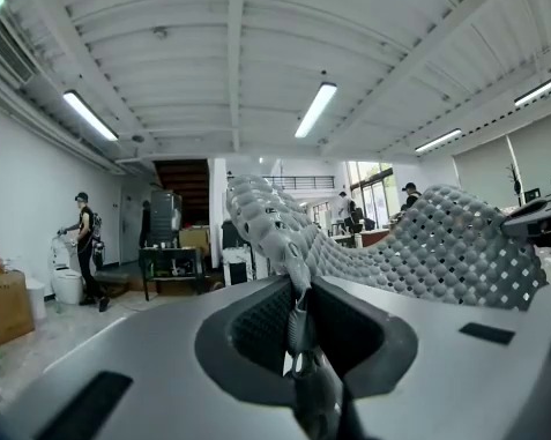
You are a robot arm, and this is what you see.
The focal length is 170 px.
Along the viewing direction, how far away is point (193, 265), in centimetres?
Around 313.3 centimetres.
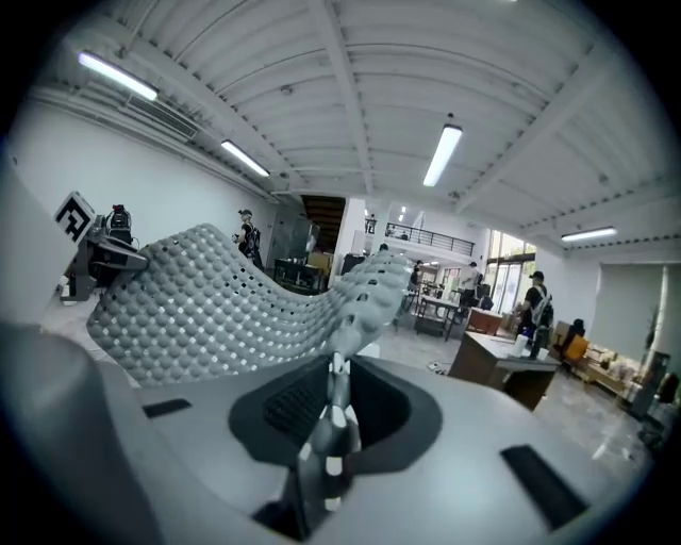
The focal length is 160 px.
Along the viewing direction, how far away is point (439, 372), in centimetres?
Around 146.3 centimetres.
